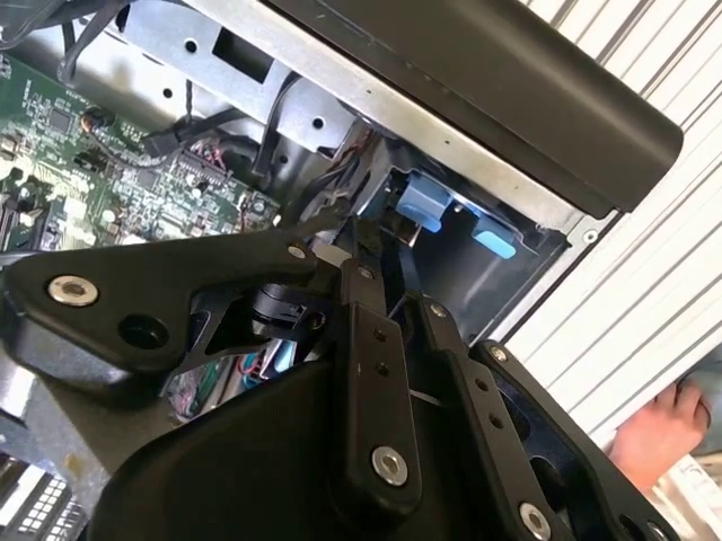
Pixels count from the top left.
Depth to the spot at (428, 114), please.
~13.3 centimetres
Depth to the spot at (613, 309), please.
~36.8 centimetres
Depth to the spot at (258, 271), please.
~9.8 centimetres
